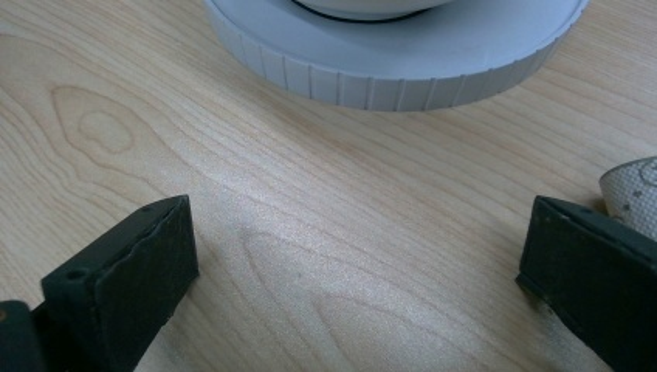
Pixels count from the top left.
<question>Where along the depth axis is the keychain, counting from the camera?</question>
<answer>Keychain not visible.</answer>
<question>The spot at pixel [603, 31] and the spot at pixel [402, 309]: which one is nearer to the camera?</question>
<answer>The spot at pixel [402, 309].</answer>
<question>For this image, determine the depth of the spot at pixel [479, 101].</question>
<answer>5 inches.</answer>
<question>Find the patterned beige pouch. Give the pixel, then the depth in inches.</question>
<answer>[637, 189], 3 inches</answer>
